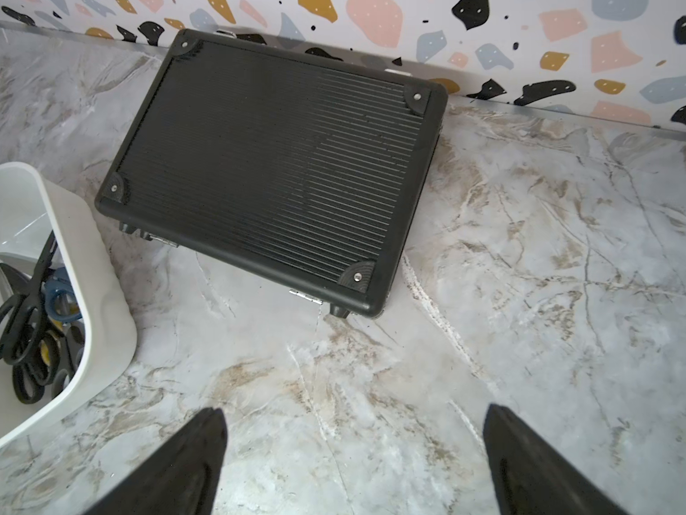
Seen from the camera, of the black latched case and the white storage box the further one is the white storage box.
The width of the black latched case is 201 mm.
